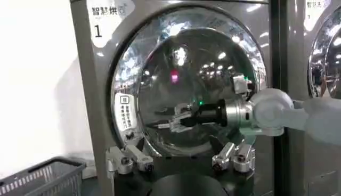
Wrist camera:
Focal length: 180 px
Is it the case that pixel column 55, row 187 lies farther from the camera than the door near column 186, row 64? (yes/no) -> Yes
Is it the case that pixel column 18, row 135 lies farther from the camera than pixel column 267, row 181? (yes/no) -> Yes
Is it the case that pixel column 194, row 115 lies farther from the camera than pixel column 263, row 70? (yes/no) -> No
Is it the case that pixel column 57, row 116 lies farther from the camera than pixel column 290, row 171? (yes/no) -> Yes
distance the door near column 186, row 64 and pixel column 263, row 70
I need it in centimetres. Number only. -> 28.2
